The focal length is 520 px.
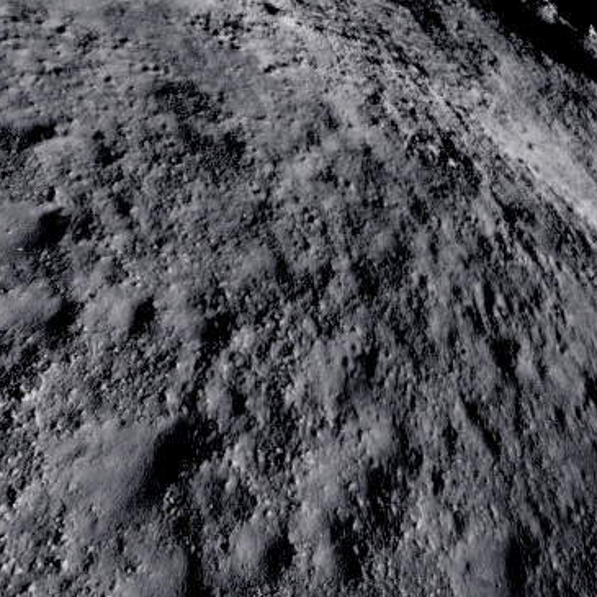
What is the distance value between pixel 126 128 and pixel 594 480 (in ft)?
39.7

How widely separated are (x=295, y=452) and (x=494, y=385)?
539cm

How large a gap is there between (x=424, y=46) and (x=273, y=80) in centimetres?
2897

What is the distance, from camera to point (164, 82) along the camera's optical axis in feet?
42.6

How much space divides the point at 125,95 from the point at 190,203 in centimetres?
325

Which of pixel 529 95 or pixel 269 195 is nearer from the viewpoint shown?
pixel 269 195

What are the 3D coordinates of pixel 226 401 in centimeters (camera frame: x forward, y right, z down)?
(802, -105, 157)

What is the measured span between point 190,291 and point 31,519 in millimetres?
4137

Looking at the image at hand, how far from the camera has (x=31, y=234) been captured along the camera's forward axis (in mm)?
8444

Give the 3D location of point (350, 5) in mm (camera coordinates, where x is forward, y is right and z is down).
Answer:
(35643, 3686, -19701)

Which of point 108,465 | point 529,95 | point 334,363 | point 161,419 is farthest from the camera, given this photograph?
point 529,95

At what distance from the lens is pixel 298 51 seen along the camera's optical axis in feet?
63.1

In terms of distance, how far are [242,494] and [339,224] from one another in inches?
284

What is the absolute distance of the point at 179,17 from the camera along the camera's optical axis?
15.9 m

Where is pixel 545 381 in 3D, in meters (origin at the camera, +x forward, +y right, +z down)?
(11.98, 5.95, 2.00)

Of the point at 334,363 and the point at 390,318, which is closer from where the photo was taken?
the point at 334,363

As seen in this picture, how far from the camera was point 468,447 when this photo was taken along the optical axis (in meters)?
9.52

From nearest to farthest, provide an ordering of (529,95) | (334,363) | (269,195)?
(334,363) → (269,195) → (529,95)

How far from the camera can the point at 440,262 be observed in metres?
13.6

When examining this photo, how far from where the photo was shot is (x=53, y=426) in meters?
6.77

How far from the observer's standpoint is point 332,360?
31.3ft

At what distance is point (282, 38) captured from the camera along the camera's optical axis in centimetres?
1933

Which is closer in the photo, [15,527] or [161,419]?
[15,527]
